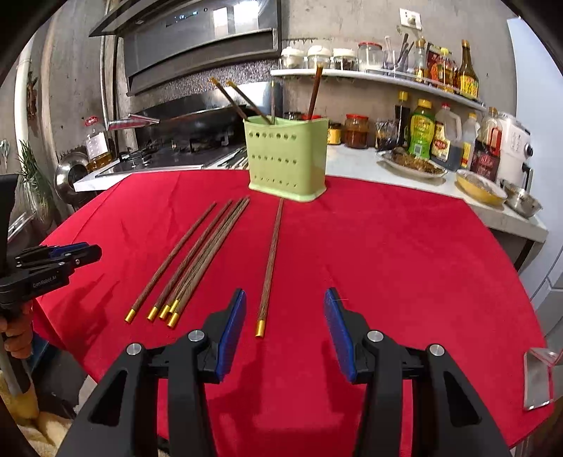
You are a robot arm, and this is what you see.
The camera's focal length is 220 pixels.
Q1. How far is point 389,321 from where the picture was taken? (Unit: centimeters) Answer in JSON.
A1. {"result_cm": 17.2}

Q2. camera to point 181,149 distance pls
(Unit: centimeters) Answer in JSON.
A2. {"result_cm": 70.6}

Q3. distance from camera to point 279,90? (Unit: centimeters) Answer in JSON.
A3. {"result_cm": 72.1}

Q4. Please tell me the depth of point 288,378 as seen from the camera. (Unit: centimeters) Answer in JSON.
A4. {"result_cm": 13.8}

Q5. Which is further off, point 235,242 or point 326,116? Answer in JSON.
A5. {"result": "point 326,116"}

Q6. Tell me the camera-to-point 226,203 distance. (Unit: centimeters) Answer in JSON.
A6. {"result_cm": 35.6}

